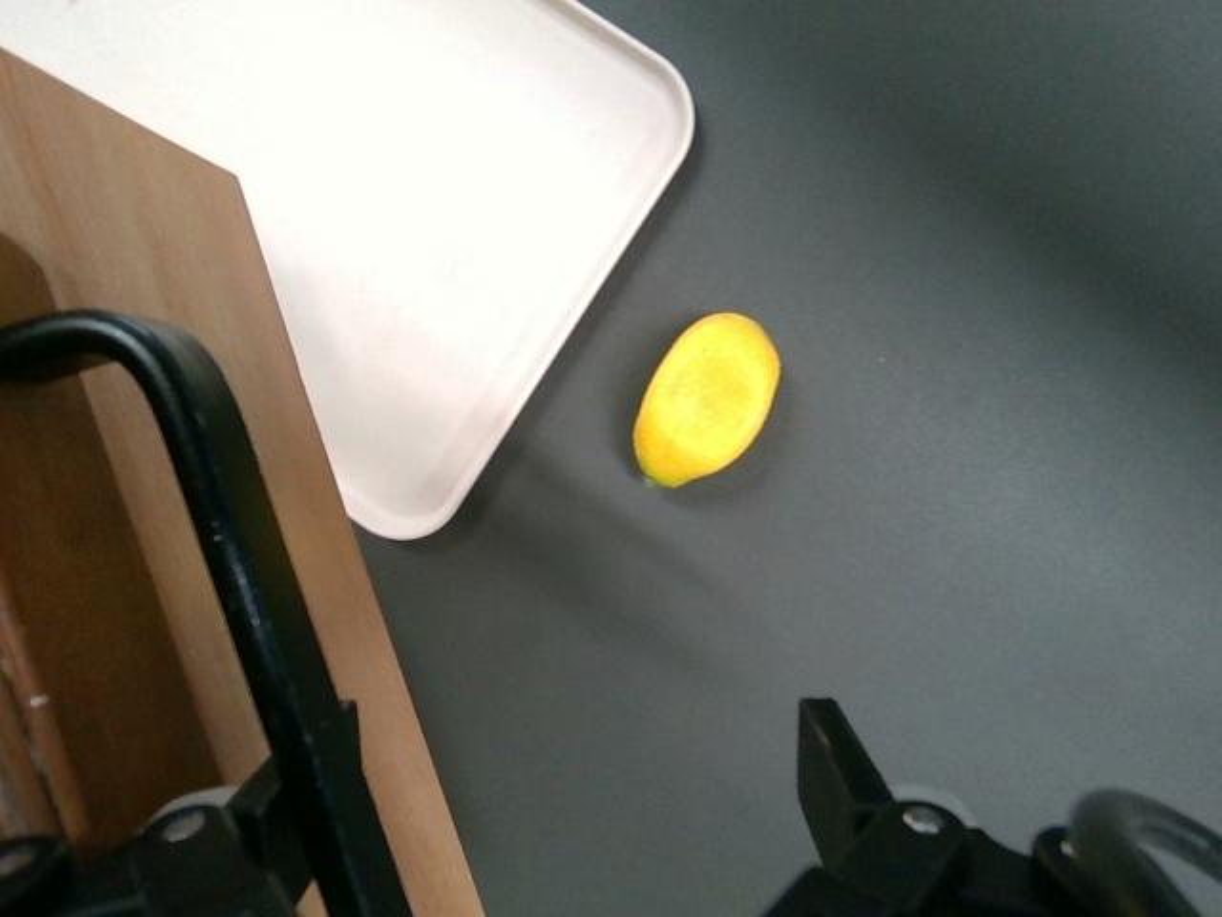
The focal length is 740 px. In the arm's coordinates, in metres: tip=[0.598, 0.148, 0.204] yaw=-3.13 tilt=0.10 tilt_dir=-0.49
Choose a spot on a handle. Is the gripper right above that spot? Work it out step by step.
Handle: pixel (230, 574)
Where the gripper would land: (641, 528)
Error right in the picture ≈ -0.042 m
Error up in the picture ≈ 0.041 m, after correcting for the viewing angle (in raw pixels, the point is below the landing spot)
Picture right, in the arm's axes = (cos(yaw), sin(yaw)) = (cos(-3.13), sin(-3.13)) = (-1.000, -0.012)
Picture up, in the arm's axes = (-sin(yaw), cos(yaw)) = (0.012, -1.000)
Move = error right × picture right + error up × picture up = -0.042 × (-1.000, -0.012) + 0.041 × (0.012, -1.000) = (0.042, -0.040) m
New position = tip + move = (0.598, 0.148) + (0.042, -0.040) = (0.640, 0.108) m
Length of the move = √(0.042² + (-0.040)²) = 0.058 m
Lined up (within 0.02 m)? 0.058 ≥ 0.02, so no
